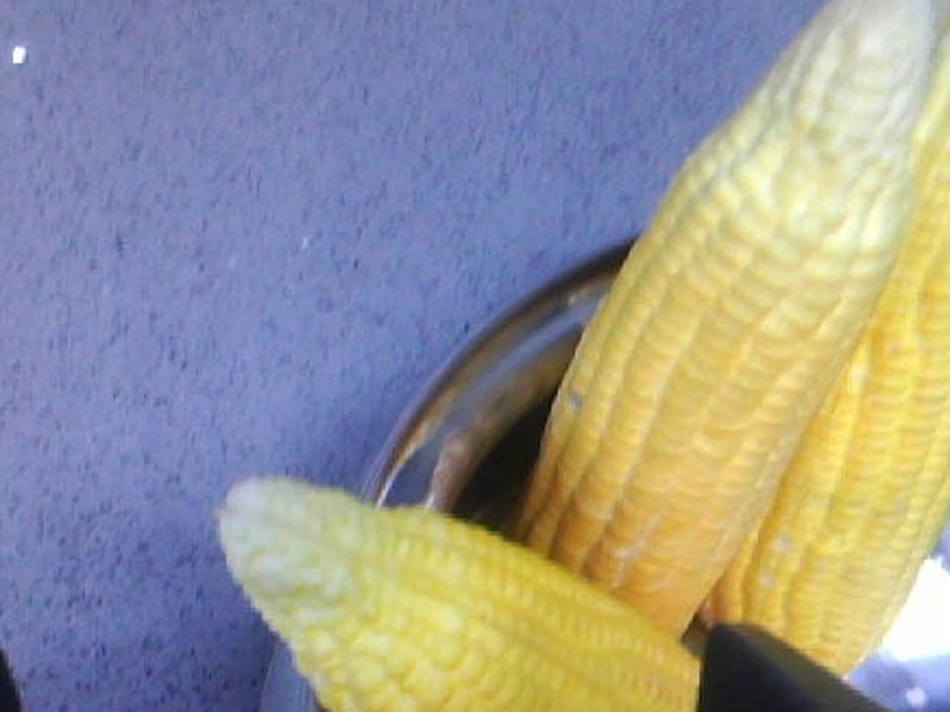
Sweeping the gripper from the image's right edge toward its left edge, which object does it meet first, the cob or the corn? The cob.
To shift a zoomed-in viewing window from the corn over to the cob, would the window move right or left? Right.
